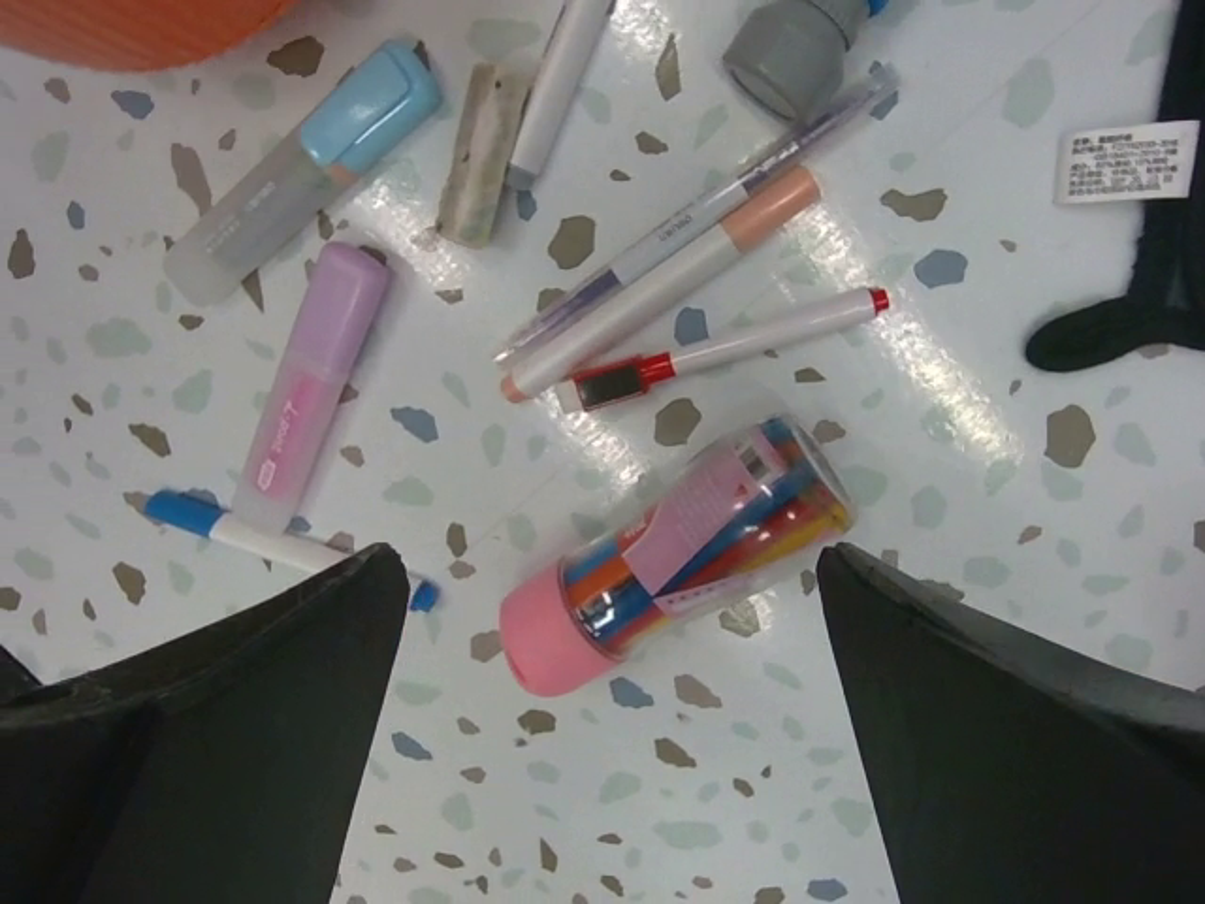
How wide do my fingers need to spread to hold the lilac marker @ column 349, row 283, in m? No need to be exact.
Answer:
0.02
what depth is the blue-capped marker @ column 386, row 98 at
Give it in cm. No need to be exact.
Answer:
23
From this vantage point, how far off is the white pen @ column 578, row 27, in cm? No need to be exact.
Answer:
23
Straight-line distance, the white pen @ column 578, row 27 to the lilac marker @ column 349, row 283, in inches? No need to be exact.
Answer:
4
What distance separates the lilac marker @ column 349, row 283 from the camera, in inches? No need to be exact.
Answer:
10
